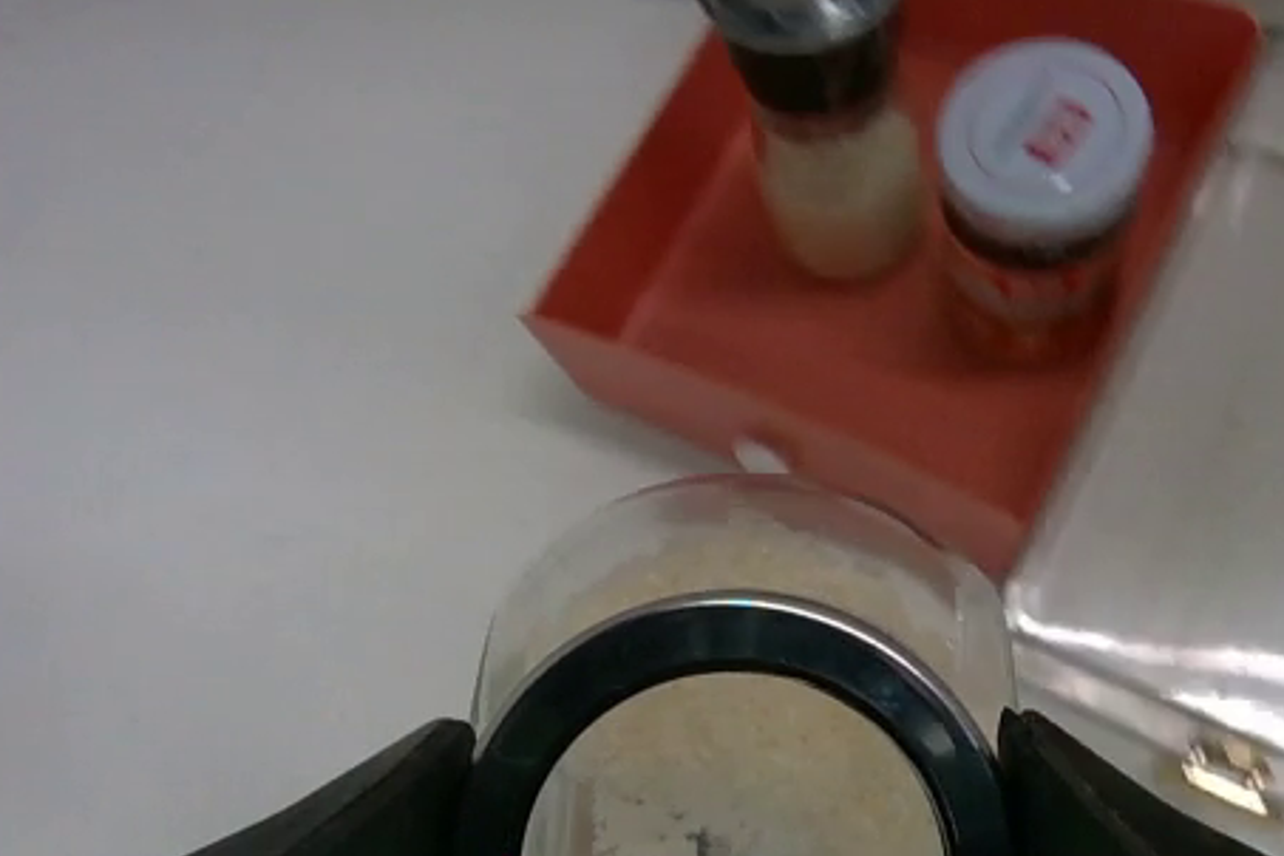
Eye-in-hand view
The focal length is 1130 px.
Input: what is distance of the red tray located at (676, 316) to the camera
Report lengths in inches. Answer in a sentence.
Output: From the lens, the red tray located at (676, 316) is about 17.0 inches away.
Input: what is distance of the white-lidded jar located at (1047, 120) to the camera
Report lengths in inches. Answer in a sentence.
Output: From the lens, the white-lidded jar located at (1047, 120) is about 12.6 inches away.
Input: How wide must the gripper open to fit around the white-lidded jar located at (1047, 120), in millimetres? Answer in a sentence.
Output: In reality, the white-lidded jar located at (1047, 120) is 55 millimetres wide.
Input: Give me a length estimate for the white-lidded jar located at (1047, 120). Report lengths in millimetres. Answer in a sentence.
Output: The true length of the white-lidded jar located at (1047, 120), not its pixel size, is 102 millimetres.
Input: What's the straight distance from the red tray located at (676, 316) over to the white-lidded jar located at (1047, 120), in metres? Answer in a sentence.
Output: As the crow flies, the red tray located at (676, 316) to the white-lidded jar located at (1047, 120) is 0.164 metres.
